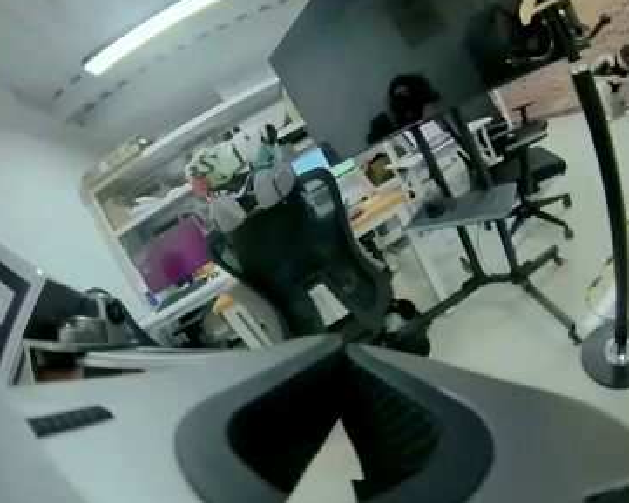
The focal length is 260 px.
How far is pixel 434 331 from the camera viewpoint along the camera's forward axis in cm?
134.7

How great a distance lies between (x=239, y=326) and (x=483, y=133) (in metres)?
2.15

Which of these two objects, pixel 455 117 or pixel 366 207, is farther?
pixel 366 207

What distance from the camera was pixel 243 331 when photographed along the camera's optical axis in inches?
48.23

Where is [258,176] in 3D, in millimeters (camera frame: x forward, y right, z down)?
(709, -158, -204)

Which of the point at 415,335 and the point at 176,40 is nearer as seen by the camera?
the point at 415,335

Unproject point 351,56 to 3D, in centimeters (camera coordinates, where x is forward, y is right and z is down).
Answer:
(86.4, 13.4, -77.4)

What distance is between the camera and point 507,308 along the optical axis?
114.1 cm

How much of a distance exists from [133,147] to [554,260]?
9.797 feet

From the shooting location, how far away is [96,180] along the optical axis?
6.110ft

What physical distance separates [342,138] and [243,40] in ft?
7.59

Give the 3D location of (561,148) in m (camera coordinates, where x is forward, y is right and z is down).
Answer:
(1.939, 2.607, -0.979)

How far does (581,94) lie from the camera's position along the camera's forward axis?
0.34 m

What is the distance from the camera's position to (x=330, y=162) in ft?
4.44

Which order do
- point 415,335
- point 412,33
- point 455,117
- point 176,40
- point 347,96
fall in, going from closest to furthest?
1. point 412,33
2. point 455,117
3. point 347,96
4. point 415,335
5. point 176,40

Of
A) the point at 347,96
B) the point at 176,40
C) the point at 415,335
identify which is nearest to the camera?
the point at 347,96

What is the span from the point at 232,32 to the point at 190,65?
1.952 feet

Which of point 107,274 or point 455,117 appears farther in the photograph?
point 107,274

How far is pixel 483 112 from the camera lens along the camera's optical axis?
179.1 centimetres

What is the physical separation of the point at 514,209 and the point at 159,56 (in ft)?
11.75

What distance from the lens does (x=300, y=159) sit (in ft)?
5.34

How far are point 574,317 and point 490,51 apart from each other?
44.05 inches

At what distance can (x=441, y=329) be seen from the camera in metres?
1.32
